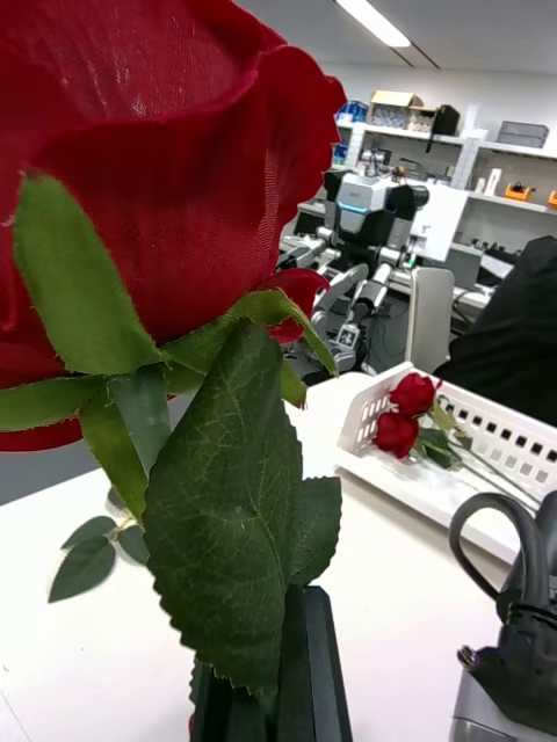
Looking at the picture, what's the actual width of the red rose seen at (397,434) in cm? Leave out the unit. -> 6.3
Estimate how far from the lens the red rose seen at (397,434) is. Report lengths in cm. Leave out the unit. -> 72.7
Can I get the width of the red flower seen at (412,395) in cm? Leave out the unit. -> 5.9
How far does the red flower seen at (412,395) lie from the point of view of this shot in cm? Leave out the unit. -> 72.3
